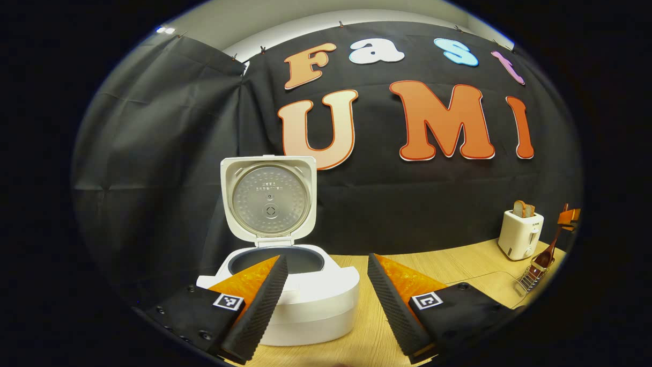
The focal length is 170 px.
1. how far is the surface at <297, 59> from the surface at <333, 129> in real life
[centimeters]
55.3cm
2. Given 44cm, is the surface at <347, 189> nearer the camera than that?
No
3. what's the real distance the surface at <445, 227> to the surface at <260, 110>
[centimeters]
101.5cm
